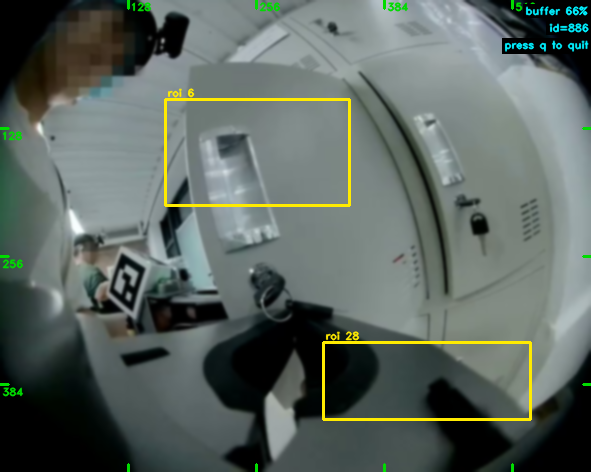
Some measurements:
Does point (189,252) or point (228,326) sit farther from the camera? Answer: Point (189,252), I'd say.
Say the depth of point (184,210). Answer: 2.28 metres.
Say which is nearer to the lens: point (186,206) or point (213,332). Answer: Point (213,332), by the look of it.
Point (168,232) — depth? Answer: I'd estimate 2.75 metres.
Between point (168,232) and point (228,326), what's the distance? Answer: roughly 4.01 metres
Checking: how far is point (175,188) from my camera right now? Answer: Looks like 2.11 metres.
